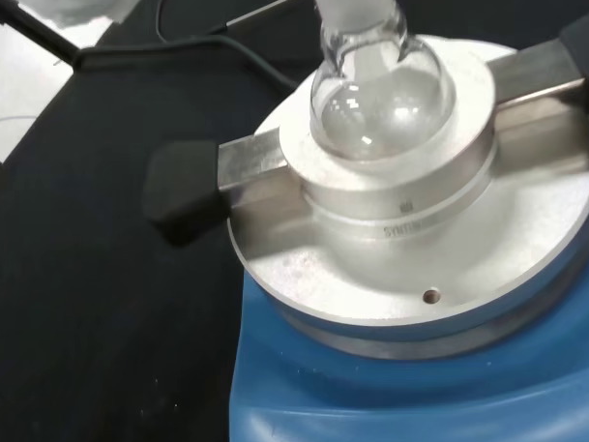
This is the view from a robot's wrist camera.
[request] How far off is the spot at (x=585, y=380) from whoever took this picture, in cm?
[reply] 19.4 cm
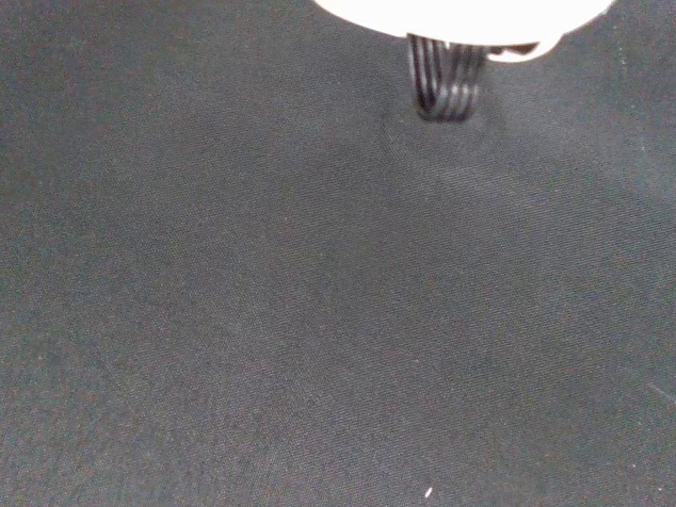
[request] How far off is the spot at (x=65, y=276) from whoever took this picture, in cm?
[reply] 20.9 cm
